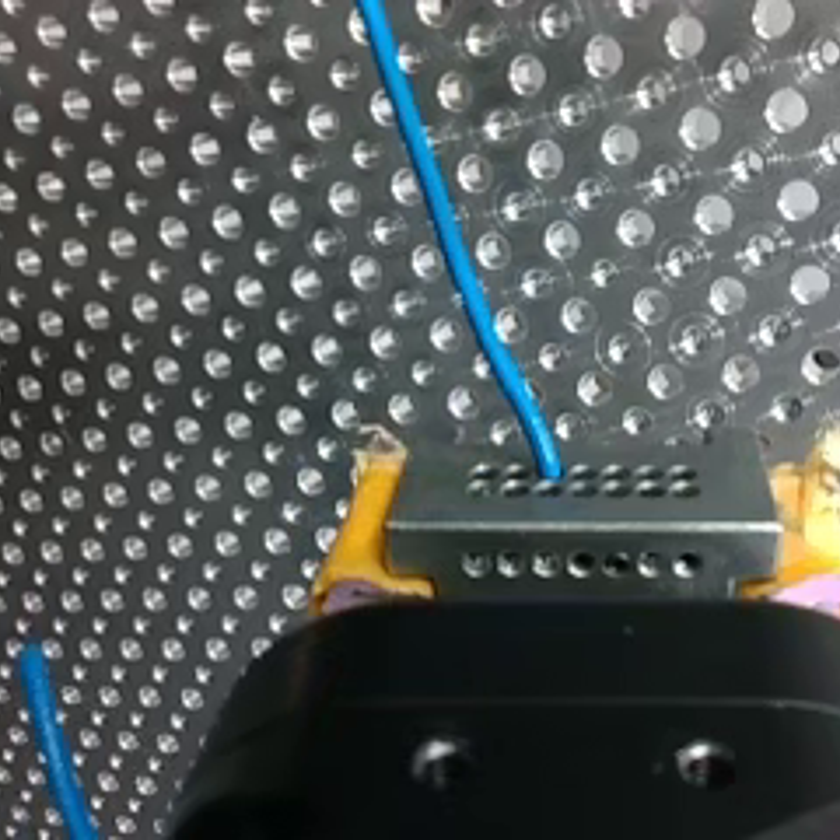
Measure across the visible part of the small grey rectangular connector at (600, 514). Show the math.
True size: about 4.2 cm
Endpoints: (393, 514), (775, 514)
Apparent size = 775 - 393 = 382 px
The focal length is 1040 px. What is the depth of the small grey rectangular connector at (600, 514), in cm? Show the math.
Distance from the camera = focal length * true size / apparent size = 1040 * 4.2 / 382 = 11.4 cm
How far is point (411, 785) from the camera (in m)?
0.072
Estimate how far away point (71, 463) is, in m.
0.360
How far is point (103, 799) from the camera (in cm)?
42.7
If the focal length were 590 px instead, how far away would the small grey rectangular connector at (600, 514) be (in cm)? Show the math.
Distance from the camera = focal length * true size / apparent size = 590 * 4.2 / 382 = 6.5 cm
